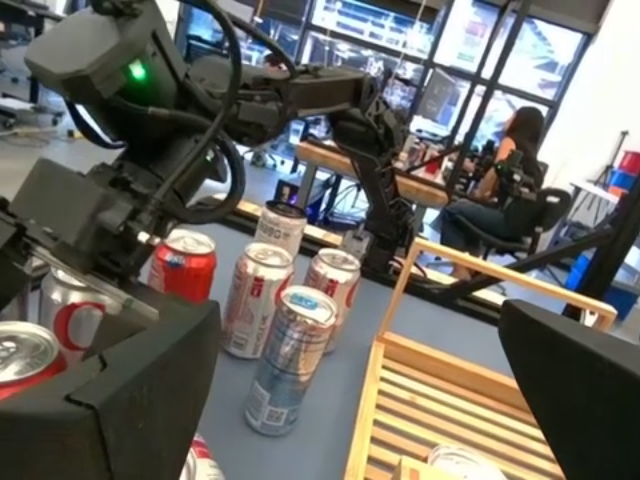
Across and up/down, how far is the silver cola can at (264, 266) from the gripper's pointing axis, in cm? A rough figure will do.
7 cm to the left / 12 cm down.
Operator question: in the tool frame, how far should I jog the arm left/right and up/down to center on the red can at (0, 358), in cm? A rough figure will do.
19 cm to the left / 8 cm down.
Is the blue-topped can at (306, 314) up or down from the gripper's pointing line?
Down.
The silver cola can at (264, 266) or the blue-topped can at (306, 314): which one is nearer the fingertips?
The blue-topped can.
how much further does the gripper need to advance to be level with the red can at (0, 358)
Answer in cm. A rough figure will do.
Approximately 10 cm.
